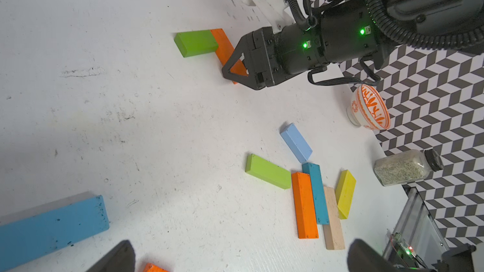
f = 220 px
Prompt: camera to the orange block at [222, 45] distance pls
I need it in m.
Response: 0.36 m.

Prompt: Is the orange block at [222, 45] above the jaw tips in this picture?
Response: Yes.

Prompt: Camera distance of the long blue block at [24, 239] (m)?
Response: 0.16 m.

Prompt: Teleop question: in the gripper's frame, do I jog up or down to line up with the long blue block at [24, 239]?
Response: Down.

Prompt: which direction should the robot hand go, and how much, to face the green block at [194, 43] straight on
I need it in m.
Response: Left: 0.05 m and up: 0.04 m.

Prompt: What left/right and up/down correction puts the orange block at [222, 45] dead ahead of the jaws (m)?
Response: Left: 0.02 m and up: 0.03 m.

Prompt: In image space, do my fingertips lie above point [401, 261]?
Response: Yes.

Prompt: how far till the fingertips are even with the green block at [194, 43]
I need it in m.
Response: 0.27 m.

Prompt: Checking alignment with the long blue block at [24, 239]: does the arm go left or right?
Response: Left.

